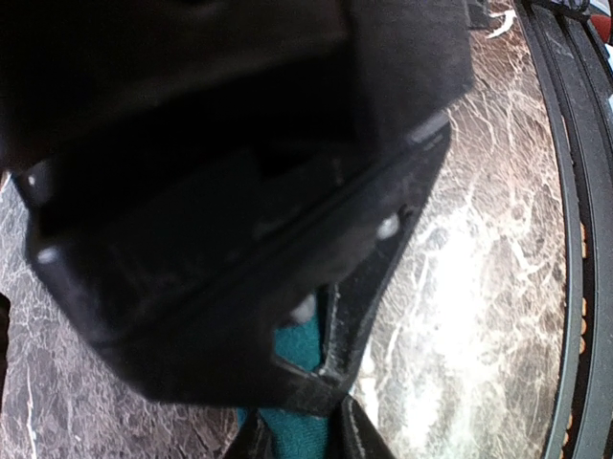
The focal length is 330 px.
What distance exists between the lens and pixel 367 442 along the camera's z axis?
2.38 inches

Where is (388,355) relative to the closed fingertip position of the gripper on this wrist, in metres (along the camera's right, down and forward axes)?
(0.030, -0.007, 0.020)

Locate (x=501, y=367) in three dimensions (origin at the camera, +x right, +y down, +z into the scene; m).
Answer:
(0.078, 0.053, 0.102)

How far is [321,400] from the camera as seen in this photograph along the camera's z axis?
7.3cm

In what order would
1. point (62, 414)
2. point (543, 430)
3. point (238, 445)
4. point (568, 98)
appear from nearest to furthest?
point (238, 445) → point (543, 430) → point (62, 414) → point (568, 98)

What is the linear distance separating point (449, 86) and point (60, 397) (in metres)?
0.184

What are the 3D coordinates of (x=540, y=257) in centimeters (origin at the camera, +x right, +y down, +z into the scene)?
(10.3, 1.1, 11.4)

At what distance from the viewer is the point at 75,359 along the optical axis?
121 mm

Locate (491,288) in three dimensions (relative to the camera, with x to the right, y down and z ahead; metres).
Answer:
(0.076, 0.023, 0.113)

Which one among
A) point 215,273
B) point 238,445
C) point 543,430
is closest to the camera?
point 215,273

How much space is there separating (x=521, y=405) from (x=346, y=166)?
128 mm

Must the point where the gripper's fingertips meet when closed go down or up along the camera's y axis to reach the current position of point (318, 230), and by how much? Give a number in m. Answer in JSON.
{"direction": "up", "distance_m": 0.052}

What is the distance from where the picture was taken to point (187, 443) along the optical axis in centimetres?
10.6

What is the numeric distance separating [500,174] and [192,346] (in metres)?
0.146

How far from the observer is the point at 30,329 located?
0.128m

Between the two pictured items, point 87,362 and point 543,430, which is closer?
point 543,430

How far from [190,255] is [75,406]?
153mm

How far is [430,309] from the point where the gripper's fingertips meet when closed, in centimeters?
5.7

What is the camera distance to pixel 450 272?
4.62 inches

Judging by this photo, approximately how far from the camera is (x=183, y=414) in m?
0.110

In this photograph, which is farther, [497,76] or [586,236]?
[497,76]

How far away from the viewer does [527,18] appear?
16.3cm

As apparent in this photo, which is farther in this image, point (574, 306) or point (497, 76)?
point (497, 76)

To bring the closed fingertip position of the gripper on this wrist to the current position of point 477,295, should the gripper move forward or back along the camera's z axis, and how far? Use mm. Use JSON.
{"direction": "forward", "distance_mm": 23}

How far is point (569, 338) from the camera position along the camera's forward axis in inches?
3.96

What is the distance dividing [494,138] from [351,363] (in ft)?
0.410
